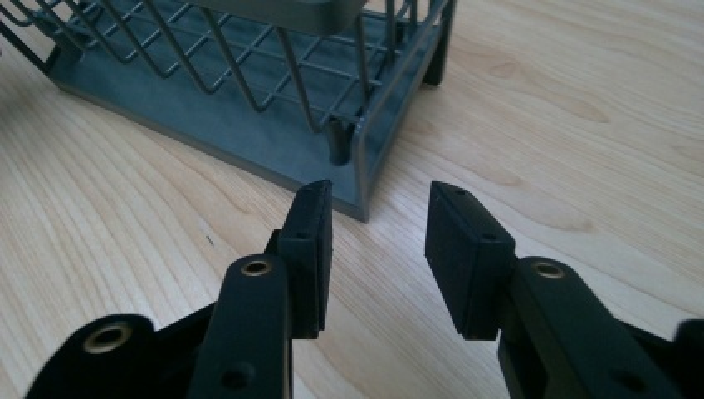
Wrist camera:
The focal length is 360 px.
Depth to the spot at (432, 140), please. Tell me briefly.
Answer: Around 18.3 centimeters.
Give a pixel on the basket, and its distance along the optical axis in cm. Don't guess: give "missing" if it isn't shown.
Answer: (206, 117), 18.1 centimeters
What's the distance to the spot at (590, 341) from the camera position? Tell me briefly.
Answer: About 5.3 centimeters.
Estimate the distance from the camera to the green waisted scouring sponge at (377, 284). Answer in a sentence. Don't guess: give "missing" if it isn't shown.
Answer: missing
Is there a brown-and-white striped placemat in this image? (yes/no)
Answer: No
